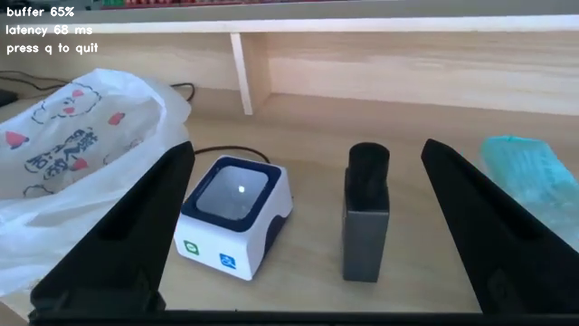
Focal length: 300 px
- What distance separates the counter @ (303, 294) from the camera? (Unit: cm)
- Maybe 26.2 centimetres.
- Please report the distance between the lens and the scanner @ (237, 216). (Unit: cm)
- The camera is 26.5 centimetres from the scanner @ (237, 216).
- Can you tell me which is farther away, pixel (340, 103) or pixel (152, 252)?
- My answer is pixel (340, 103).
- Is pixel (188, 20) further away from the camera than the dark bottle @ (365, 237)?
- yes
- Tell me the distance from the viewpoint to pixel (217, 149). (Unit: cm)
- About 46.8 centimetres.
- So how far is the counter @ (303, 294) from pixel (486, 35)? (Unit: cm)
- Looks like 41.9 centimetres.
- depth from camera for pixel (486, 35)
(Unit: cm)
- The camera is 40.9 centimetres from pixel (486, 35).
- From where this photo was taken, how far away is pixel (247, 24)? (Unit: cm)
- Estimated at 46.8 centimetres.
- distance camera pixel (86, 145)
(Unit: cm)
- Roughly 46.7 centimetres from the viewpoint.
